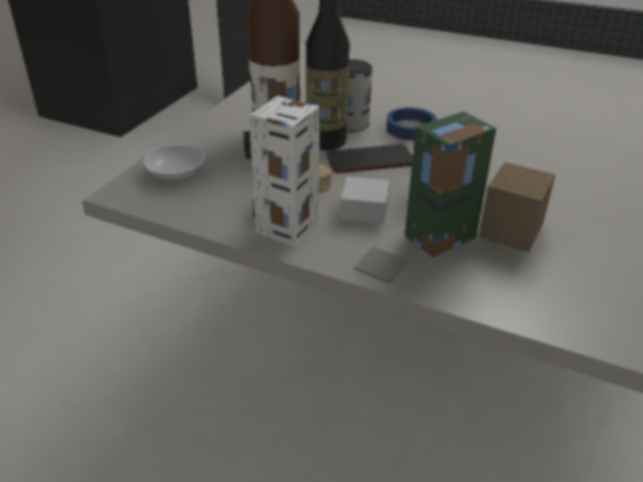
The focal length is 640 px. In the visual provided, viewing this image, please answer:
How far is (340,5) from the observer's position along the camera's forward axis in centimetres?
174.6

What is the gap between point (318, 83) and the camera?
3.530 feet

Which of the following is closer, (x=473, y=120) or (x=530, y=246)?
(x=473, y=120)

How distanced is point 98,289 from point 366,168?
3.965 ft

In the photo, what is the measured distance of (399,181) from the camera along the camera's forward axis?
1068mm

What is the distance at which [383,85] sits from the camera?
1.385 metres

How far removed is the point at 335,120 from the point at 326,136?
34 millimetres

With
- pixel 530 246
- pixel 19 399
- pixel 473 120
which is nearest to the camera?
pixel 473 120

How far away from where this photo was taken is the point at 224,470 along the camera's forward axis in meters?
1.489

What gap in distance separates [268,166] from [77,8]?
202.4cm

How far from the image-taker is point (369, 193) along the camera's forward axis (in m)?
0.963

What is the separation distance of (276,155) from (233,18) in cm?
207.8

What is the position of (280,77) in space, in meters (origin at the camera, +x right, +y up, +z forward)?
(-0.070, 0.279, 1.075)

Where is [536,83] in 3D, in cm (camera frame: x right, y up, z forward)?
(46.8, 34.3, 139.6)

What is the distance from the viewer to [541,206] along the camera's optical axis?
883mm

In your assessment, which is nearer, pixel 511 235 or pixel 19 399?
pixel 511 235

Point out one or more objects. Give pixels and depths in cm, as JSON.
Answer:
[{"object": "tile", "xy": [380, 265], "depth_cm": 88.3}, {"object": "bowl", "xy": [174, 161], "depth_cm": 110.4}, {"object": "phone", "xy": [369, 158], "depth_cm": 111.0}]

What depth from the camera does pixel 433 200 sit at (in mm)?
859
